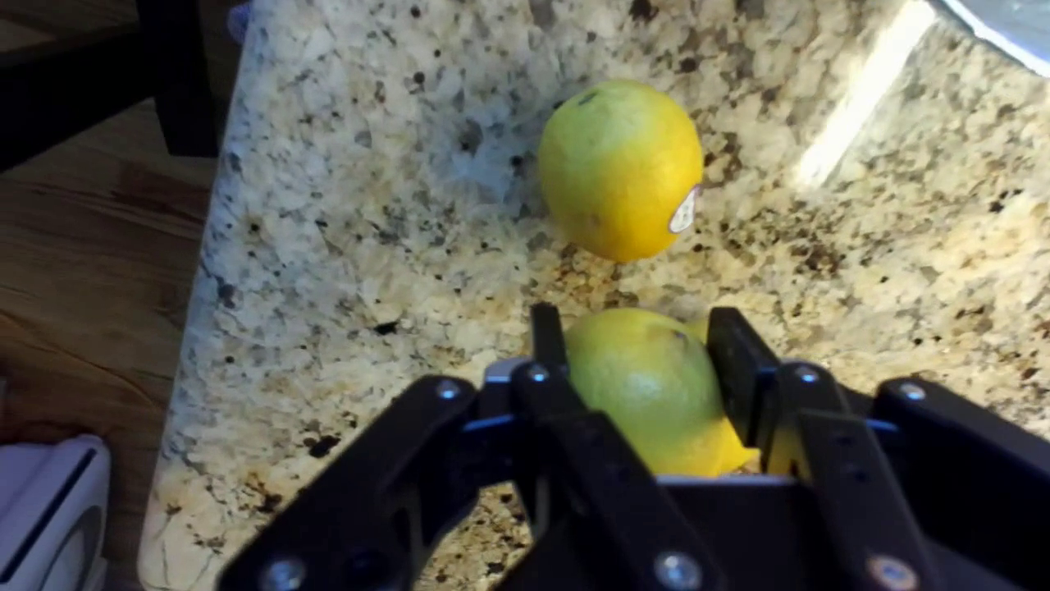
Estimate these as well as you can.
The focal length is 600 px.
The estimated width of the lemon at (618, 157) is 56 mm.
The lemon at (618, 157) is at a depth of 192 mm.
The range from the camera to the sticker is 209 mm.
